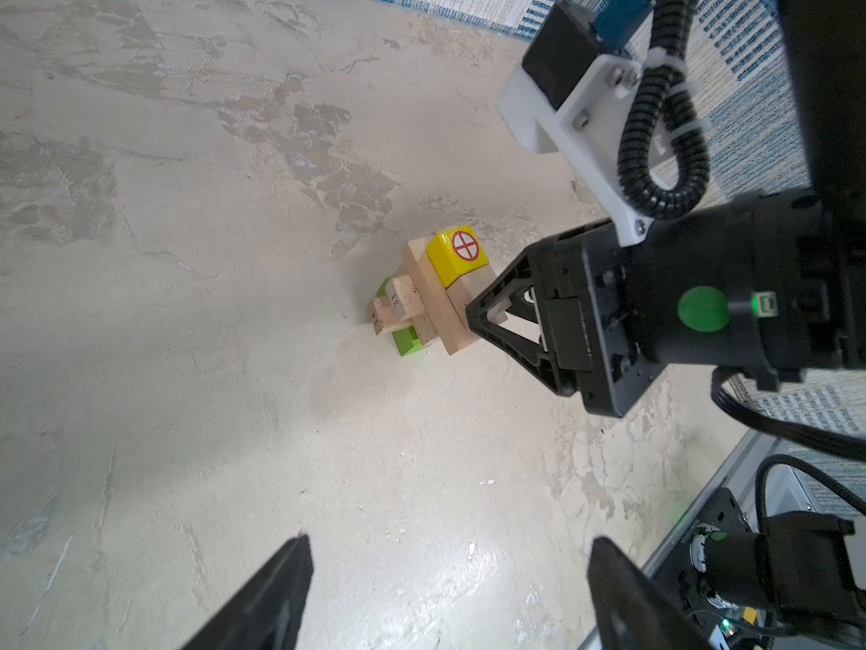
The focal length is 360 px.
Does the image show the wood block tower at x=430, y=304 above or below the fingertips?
above
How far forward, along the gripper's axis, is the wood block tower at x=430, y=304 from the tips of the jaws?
about 6.1 inches
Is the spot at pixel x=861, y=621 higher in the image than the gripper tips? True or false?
false
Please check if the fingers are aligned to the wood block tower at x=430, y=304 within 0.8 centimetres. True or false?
false
